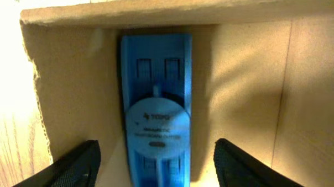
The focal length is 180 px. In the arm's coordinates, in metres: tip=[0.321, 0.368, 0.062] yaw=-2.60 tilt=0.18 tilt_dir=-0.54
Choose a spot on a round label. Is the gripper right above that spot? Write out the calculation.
Round label: pixel (156, 115)
Where the gripper would land: (160, 116)
Gap right in the image: about -0.003 m
Gap up in the image: about 0.001 m
Image right, in the arm's axes = (cos(yaw), sin(yaw)) = (cos(-2.60), sin(-2.60)) = (-0.857, -0.516)
Image up, in the arm's axes = (-sin(yaw), cos(yaw)) = (0.516, -0.857)
Move = gap right * image right + gap up * image up = -0.003 * (-0.857, -0.516) + 0.001 * (0.516, -0.857) = (0.003, 0.001) m
New position = tip + move = (0.321, 0.368) + (0.003, 0.001) = (0.324, 0.369) m
Length of the move = sqrt(0.003^2 + 0.001^2) = 0.003 m
Lined up (within 0.02 m)? 0.003 < 0.02, so yes
